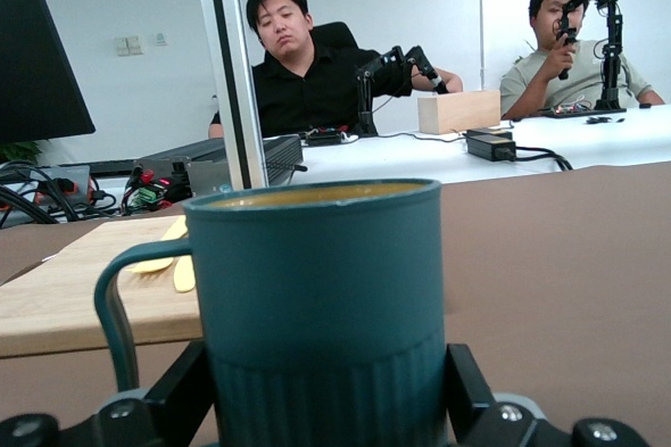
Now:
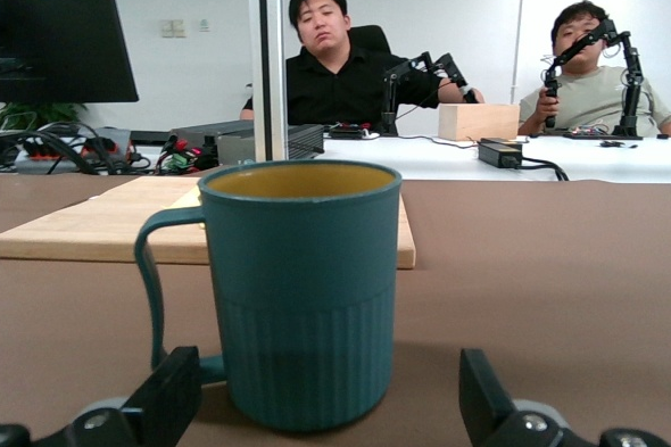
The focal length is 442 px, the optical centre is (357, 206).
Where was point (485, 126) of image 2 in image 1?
[467, 116]
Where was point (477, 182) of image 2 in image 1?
[475, 183]
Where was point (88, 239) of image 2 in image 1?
[37, 327]
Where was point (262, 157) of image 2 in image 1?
[239, 184]
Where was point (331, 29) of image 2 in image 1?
[292, 31]
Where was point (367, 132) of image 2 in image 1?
[346, 135]
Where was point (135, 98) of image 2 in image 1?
[91, 129]
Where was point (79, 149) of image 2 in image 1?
[31, 196]
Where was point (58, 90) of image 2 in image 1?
[2, 129]
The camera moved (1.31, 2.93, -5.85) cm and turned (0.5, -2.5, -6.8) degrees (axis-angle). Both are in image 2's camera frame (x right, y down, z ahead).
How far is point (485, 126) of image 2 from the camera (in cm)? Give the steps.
Match in image 1: (467, 116)
Lens distortion: small
With the camera's turn undone = (467, 116) rotated by (-0.5, 2.5, 6.8) degrees = (497, 134)
Disparity in x = 497 - 485 = 12 px
Pixels from centre = 497 - 357 = 140 px
Depth = (focal length * move right - pixels from centre * move ahead) / disparity = (442 * 1.31 - 140 * (-5.85)) / 12 = (579.02 - (-819)) / 12 = 1398.02 / 12 = 116.5 cm
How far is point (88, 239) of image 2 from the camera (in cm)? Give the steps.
Match in image 1: (37, 327)
Lens distortion: small
With the camera's turn undone = (37, 327) rotated by (-0.5, 2.5, 6.8) degrees = (53, 291)
Disparity in y = 291 - 239 = 52 px
Pixels from centre = 291 - 206 = 85 px
Depth = (focal length * move down - pixels from centre * move ahead) / disparity = (442 * 2.93 - 85 * (-5.85)) / 52 = (1295.06 - (-497.25)) / 52 = 1792.31 / 52 = 34.5 cm
